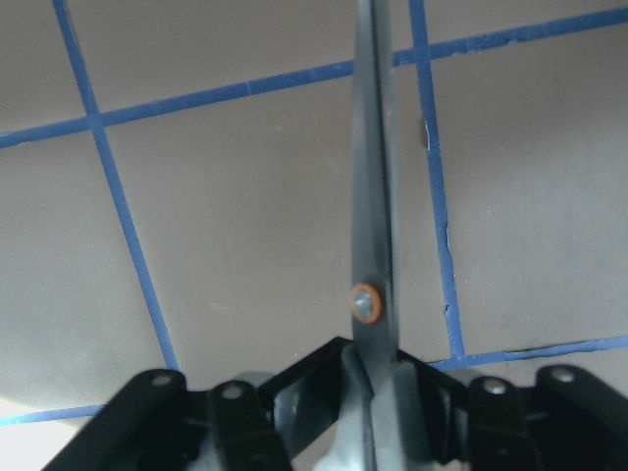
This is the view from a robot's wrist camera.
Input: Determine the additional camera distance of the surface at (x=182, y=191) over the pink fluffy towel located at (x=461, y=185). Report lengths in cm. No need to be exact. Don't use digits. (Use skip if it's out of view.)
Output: skip
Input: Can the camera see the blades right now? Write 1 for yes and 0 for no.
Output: 1
